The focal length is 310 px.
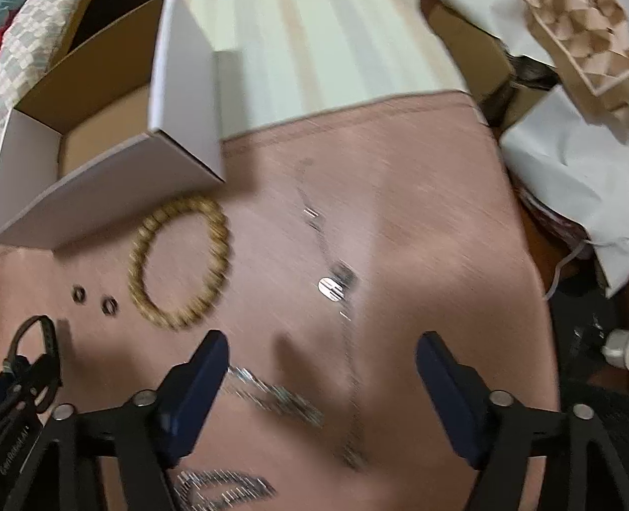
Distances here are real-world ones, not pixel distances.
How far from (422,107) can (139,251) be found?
7.90 inches

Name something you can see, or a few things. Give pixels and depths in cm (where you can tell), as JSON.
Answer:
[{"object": "patterned wooden box", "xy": [576, 13]}, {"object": "pendant", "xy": [332, 288], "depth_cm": 16.1}, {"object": "small white cup", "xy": [626, 348]}, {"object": "wooden bead bracelet", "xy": [180, 262]}, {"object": "silver chain bracelet", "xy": [274, 395]}]

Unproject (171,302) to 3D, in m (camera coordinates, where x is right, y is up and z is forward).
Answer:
(-0.087, -0.029, 0.174)

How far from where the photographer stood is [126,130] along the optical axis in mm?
194

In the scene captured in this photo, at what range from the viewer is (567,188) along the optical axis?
398mm

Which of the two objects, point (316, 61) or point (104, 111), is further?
point (104, 111)

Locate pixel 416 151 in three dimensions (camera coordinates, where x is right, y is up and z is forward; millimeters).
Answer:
(58, 59, 163)

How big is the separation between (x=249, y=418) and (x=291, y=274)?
88 mm

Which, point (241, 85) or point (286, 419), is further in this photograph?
point (241, 85)

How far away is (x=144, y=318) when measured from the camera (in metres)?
0.176

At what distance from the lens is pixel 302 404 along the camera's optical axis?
15.6 cm

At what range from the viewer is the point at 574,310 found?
1.630ft

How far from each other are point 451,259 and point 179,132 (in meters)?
0.150

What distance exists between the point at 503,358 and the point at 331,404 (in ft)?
0.326

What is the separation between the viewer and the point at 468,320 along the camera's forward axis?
14.9 centimetres

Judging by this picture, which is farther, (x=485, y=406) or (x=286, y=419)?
(x=286, y=419)

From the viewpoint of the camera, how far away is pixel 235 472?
15.6 cm

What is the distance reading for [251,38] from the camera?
0.190 m
